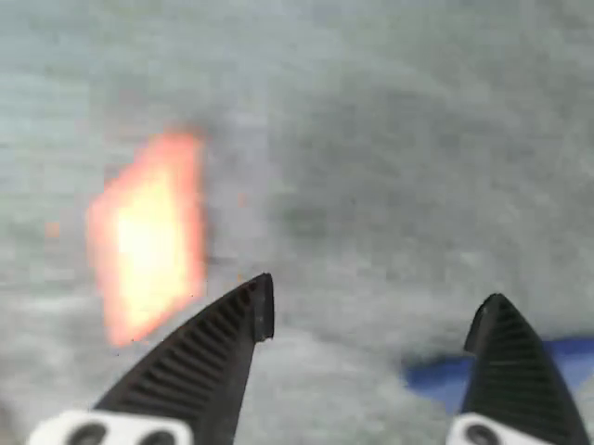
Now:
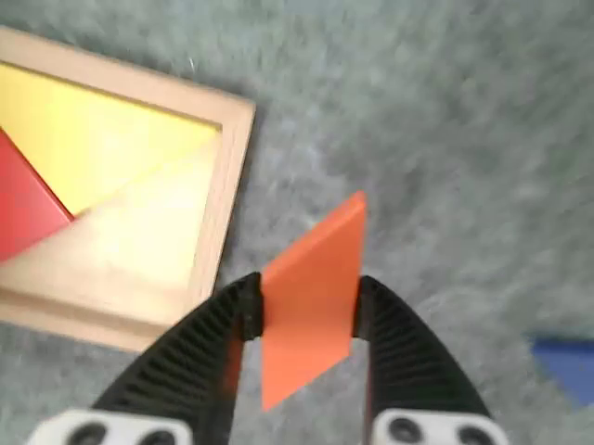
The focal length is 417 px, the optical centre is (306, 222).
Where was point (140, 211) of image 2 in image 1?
out of view
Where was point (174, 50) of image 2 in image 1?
out of view
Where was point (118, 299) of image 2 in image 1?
out of view
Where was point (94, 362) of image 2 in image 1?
out of view
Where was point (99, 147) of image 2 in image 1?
out of view
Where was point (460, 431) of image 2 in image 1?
on the gripper
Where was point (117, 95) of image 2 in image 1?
out of view
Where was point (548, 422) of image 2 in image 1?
out of view
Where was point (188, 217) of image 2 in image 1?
out of view
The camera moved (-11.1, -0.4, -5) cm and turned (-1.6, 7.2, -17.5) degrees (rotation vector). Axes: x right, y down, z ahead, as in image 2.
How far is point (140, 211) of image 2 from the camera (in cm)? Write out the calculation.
Match in image 1: out of view, so can't triangulate
Depth by eye ≈ 17.3 cm
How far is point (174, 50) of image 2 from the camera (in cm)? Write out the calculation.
Match in image 1: out of view, so can't triangulate
Depth by eye ≈ 15.0 cm
